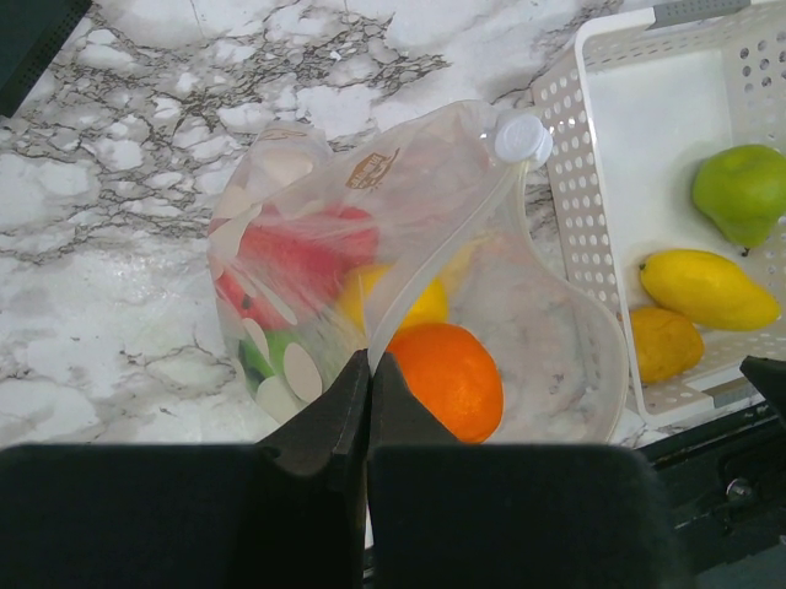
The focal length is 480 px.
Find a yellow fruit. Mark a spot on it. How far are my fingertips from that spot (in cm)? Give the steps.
Where the fingertips would meet: pixel (375, 361), depth ~ 14.9 cm
Yellow fruit: pixel (700, 285), depth ~ 39.1 cm
Ahead = object depth - fingertip depth = 39.1 - 14.9 = 24.2 cm
Right of the fingertips ~ 25.6 cm
Down from the fingertips ~ -3.1 cm
Straight-line distance = sqrt(ahead**2 + right**2 + down**2) = sqrt(24.2**2 + 25.6**2 + (-3.1)**2) = 35.4 cm
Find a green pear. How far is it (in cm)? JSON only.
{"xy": [741, 183], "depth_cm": 38.3}
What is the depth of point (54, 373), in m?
0.35
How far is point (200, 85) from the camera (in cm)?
35.2
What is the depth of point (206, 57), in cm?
35.2
